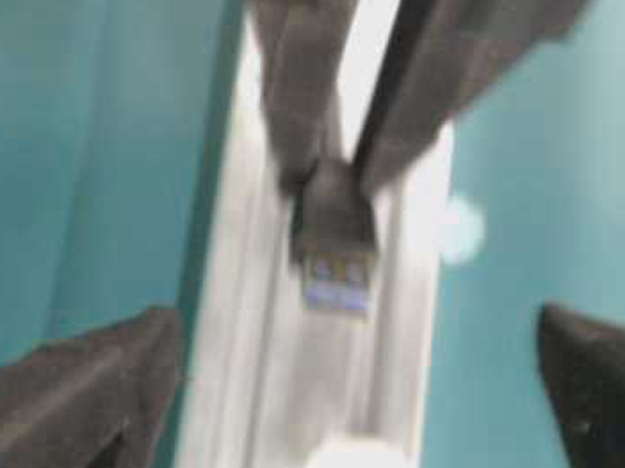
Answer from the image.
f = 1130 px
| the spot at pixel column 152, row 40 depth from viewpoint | 0.346 m |
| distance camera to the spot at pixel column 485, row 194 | 0.331 m |
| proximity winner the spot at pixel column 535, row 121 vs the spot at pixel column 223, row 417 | the spot at pixel column 223, row 417 |
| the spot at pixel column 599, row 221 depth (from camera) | 0.328 m |
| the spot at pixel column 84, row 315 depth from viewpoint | 0.318 m |
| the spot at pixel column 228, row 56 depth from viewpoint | 0.345 m |
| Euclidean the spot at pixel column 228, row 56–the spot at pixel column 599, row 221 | 0.121 m |
